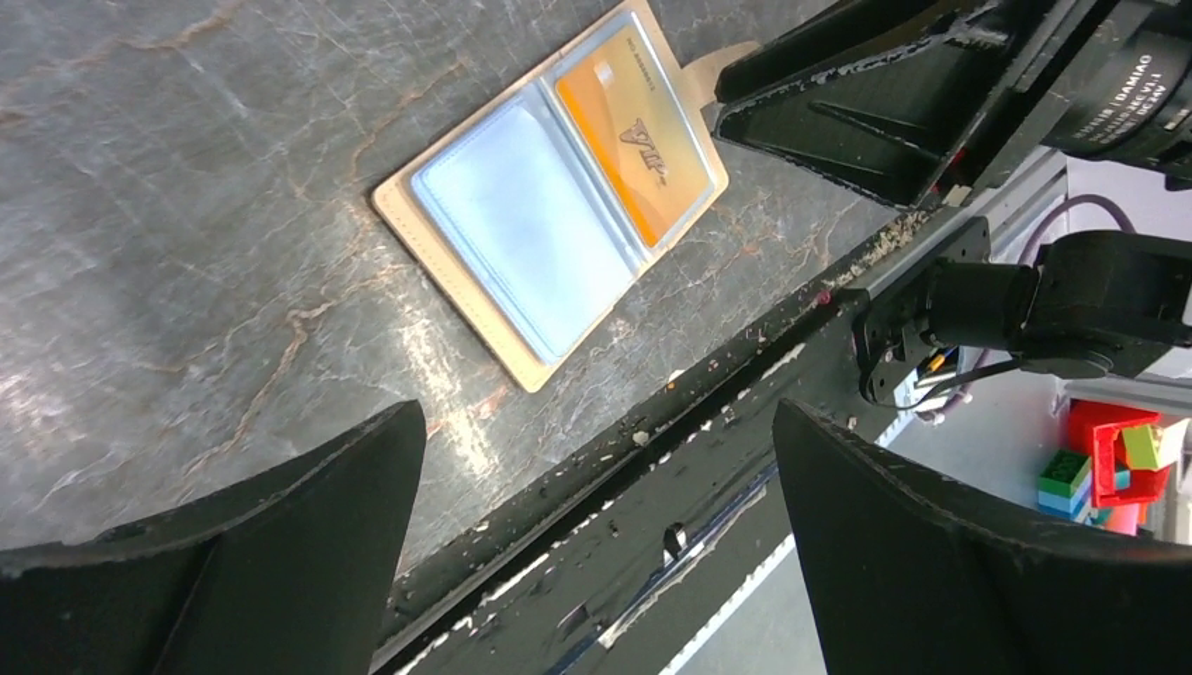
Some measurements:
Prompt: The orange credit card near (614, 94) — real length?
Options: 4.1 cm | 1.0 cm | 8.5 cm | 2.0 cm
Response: 8.5 cm

